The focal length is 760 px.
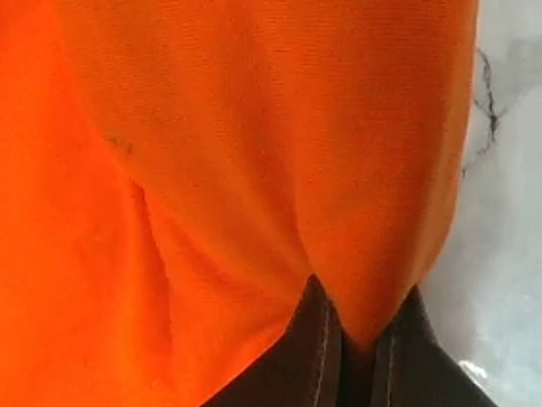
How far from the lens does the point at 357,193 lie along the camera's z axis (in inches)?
4.55

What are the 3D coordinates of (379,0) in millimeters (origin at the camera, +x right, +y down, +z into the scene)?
(16, -30, 111)

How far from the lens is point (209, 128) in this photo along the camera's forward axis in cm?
14.2

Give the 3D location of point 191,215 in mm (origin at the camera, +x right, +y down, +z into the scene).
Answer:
(-15, 2, 156)

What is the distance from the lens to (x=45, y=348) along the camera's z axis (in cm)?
18.3

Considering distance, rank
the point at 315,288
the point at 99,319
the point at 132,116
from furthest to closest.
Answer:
1. the point at 99,319
2. the point at 132,116
3. the point at 315,288

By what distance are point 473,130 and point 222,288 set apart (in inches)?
2.52

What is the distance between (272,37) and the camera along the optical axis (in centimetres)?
12.2

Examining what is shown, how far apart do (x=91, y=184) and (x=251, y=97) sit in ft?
0.190

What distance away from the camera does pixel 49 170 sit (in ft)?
0.573

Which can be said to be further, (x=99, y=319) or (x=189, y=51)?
(x=99, y=319)

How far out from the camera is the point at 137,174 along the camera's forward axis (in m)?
0.164

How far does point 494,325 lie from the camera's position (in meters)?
0.173

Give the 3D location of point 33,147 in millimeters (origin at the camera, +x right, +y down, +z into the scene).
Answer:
(-50, -12, 174)

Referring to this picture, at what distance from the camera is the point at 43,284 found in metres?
0.180

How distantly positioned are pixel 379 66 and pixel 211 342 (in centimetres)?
7.9

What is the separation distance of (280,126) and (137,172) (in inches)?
1.88

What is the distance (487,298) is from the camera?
0.564 feet

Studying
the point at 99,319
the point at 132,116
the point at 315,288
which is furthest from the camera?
the point at 99,319

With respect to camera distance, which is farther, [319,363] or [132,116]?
[132,116]

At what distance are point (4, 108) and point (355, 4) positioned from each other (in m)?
0.093

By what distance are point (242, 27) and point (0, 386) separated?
0.110 meters

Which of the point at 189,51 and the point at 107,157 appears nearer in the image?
the point at 189,51
